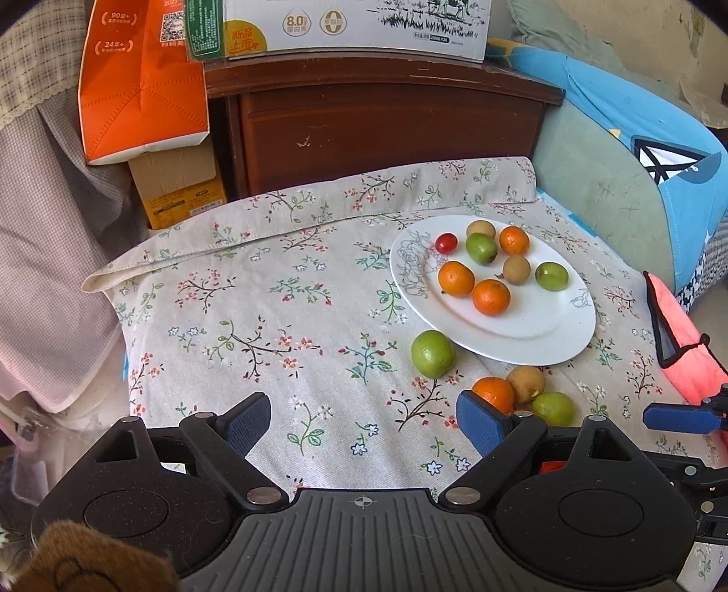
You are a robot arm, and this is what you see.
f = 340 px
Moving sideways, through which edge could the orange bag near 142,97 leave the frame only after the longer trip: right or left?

right

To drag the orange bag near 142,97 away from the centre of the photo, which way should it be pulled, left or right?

left

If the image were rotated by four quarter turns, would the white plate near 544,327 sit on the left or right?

right

